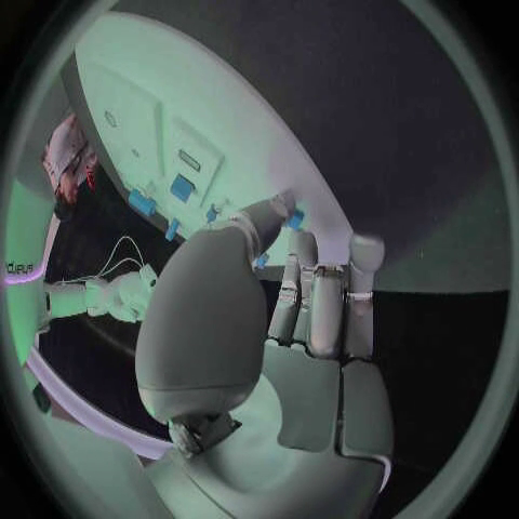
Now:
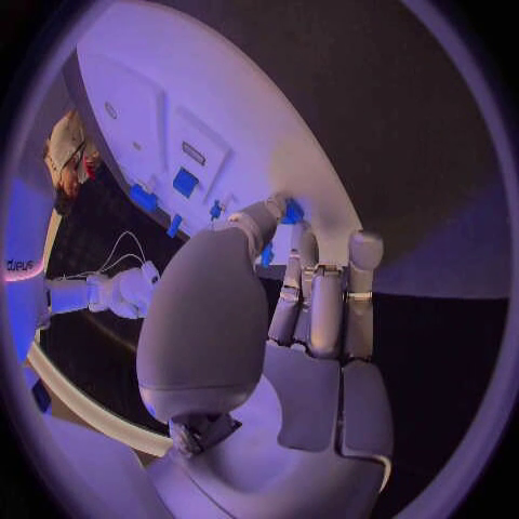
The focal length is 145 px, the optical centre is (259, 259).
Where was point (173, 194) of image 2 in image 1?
[170, 198]
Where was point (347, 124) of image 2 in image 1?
[334, 130]
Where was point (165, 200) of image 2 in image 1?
[163, 205]
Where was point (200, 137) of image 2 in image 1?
[196, 146]
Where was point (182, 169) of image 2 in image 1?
[179, 175]
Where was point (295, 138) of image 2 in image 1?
[285, 145]
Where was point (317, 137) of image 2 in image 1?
[306, 144]
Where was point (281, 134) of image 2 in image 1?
[272, 142]
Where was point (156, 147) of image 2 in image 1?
[154, 154]
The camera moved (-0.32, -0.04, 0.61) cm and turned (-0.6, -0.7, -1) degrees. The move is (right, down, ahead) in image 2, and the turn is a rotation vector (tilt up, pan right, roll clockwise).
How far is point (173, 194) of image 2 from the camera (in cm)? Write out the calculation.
In image 1: (170, 198)
Lens distortion: too large to triangulate
Estimated depth ≈ 21.3 cm
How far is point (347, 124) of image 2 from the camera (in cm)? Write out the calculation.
In image 1: (334, 130)
Lens distortion: too large to triangulate
Estimated depth ≈ 6.2 cm
